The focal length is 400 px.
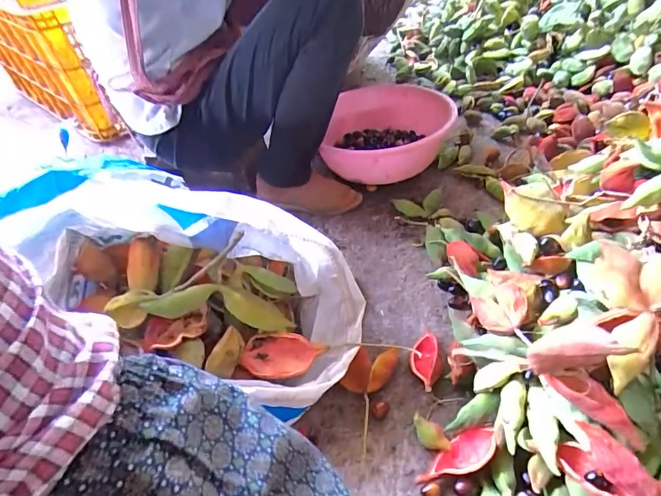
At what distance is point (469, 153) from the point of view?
91.4cm

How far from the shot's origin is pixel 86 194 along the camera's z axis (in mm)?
499

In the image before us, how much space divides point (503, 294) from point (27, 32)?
3.857ft

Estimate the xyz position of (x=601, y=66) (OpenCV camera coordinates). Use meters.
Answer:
(0.699, -0.467, 0.950)

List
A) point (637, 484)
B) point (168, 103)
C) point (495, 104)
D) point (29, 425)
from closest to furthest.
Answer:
point (29, 425) < point (637, 484) < point (168, 103) < point (495, 104)

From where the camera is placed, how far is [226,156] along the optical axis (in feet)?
2.688

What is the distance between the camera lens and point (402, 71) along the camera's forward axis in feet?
4.457

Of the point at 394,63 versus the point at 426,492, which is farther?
the point at 394,63

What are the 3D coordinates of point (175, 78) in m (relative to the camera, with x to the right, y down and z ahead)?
(-0.253, -0.280, 0.688)

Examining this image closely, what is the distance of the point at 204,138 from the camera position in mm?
769

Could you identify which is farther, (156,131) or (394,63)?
(394,63)

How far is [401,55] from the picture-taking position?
1.281 metres

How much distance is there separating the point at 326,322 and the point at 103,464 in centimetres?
41.9

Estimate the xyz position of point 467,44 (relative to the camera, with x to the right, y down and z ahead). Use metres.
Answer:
(0.416, -0.613, 1.156)

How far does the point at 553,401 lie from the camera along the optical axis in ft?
1.354

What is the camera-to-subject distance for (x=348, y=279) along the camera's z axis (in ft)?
1.852

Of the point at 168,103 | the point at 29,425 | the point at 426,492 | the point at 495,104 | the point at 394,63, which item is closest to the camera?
the point at 29,425

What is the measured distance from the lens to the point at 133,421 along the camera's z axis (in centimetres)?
17.5

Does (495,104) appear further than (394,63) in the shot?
No

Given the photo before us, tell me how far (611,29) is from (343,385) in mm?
1100

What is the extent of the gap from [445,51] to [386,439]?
1.175 meters

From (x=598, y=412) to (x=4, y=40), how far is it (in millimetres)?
1556

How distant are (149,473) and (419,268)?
1.984 ft
